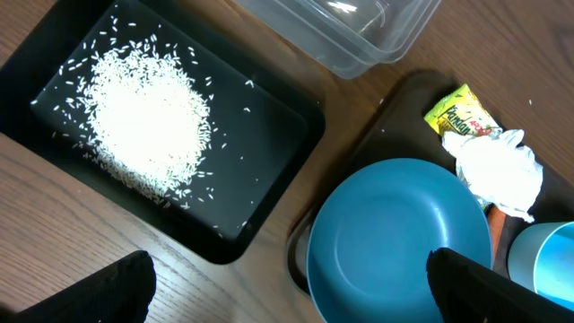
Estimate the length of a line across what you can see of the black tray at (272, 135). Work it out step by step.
Real size ≈ 28.5 cm
Edge pixels: (34, 30), (280, 196)
Size in pixels = √((280 - 34)² + (196 - 30)²) = 297 px
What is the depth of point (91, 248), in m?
0.297
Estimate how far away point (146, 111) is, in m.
0.307
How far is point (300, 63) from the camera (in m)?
0.333
